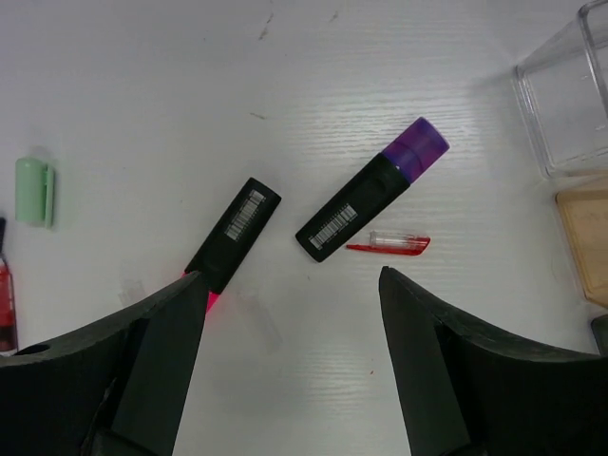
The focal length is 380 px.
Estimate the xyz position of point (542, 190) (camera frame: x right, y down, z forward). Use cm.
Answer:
(14.9, -2.5, 23.3)

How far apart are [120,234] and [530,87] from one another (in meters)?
0.277

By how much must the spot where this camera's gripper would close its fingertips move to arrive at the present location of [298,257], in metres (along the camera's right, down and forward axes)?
(0.001, -0.002, 0.093)

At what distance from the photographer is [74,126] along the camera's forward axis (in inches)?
9.61

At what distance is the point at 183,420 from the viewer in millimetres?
251

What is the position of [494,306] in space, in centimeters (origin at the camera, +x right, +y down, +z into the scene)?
(12.1, 4.8, 23.9)

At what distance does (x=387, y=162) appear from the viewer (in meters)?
0.220

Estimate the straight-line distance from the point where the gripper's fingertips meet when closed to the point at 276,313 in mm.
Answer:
103

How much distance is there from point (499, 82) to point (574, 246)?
111 millimetres

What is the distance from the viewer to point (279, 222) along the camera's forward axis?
242 millimetres

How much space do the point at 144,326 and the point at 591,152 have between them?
9.23 inches

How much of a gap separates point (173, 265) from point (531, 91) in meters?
0.251

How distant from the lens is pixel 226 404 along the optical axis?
250mm

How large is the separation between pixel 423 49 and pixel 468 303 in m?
0.163

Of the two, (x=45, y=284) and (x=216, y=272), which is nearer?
(x=216, y=272)

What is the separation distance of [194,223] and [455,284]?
173mm

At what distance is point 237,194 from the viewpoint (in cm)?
24.1

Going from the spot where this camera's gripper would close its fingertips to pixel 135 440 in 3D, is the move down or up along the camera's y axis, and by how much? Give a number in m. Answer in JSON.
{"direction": "down", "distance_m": 0.030}

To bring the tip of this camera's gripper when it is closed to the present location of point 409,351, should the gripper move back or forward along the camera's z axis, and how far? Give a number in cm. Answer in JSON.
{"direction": "back", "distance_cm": 4.0}

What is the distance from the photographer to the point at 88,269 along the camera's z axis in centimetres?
24.9

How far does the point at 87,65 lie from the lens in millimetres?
242

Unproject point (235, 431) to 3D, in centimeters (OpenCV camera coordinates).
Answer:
(-4.8, 13.5, 25.0)

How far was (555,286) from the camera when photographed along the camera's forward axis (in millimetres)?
236
